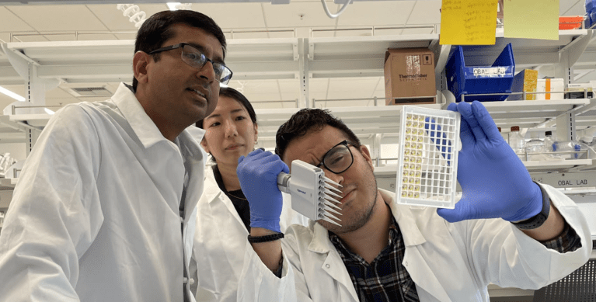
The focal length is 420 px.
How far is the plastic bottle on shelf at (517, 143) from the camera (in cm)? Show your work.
Opposite edges: (518, 126), (520, 159)
Real span ≈ 24.3 cm
Apparent span = √((520 − 518)² + (159 − 126)²) = 33 px
Distance = focal length × real span ÷ apparent span = 420 × 24.3 ÷ 33 = 309.3 cm
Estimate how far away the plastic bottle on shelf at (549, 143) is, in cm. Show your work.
Opposite edges: (547, 130), (551, 152)
Real span ≈ 15.0 cm
Apparent span = √((551 − 547)² + (152 − 130)²) = 22 px
Distance = focal length × real span ÷ apparent span = 420 × 15.0 ÷ 22 = 286.4 cm
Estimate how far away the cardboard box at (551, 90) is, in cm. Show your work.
Opposite edges: (536, 89), (564, 89)
Real span ≈ 18.6 cm
Apparent span = 564 − 536 = 28 px
Distance = focal length × real span ÷ apparent span = 420 × 18.6 ÷ 28 = 279.0 cm
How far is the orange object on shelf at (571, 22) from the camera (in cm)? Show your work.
Opposite edges: (558, 21), (584, 20)
Real span ≈ 17.7 cm
Apparent span = √((584 − 558)² + (21 − 20)²) = 26 px
Distance = focal length × real span ÷ apparent span = 420 × 17.7 ÷ 26 = 285.9 cm
